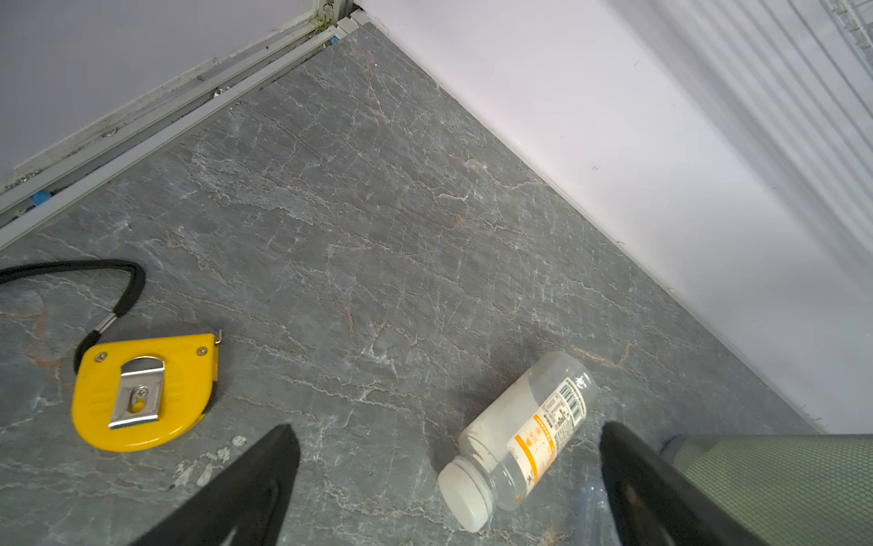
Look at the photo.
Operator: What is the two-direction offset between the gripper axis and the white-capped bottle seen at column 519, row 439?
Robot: It's 5.7 centimeters to the right and 11.1 centimeters down.
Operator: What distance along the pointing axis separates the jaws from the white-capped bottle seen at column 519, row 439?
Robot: That'd be 8.2 centimeters.
